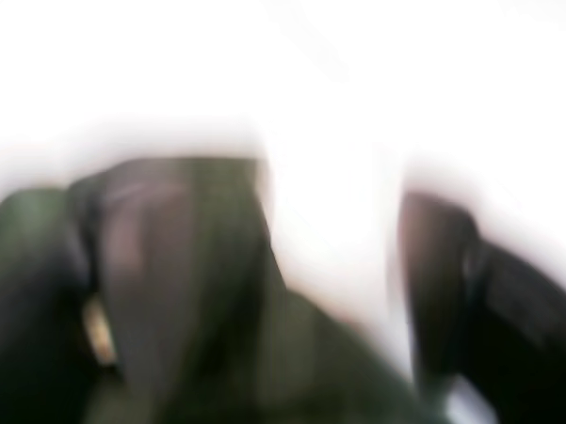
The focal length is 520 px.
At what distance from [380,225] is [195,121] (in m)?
0.08

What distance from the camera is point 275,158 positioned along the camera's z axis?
18.7 centimetres

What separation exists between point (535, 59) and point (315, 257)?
4.25 inches

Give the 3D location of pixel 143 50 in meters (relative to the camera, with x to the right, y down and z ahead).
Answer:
(-0.050, -0.058, 0.190)

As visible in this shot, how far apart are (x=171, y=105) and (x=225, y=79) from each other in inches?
0.85

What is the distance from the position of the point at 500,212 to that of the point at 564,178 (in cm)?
2.7

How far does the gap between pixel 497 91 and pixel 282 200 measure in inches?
3.46

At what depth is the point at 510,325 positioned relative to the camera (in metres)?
0.07

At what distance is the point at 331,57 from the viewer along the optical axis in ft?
0.62

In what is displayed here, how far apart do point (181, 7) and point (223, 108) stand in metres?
0.04

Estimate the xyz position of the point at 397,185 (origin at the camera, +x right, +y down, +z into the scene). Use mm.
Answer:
(41, -9, 186)

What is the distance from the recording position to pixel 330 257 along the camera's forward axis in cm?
18.4

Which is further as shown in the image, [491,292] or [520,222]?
[520,222]

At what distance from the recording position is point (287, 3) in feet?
0.63

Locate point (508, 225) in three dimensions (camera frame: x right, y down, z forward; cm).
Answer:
(8.1, 0.5, 18.5)

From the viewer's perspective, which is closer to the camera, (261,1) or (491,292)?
(491,292)

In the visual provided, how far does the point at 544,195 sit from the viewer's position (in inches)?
7.33

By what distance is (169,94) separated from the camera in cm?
18.9

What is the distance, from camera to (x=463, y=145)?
0.19m

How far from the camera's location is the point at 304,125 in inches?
7.41
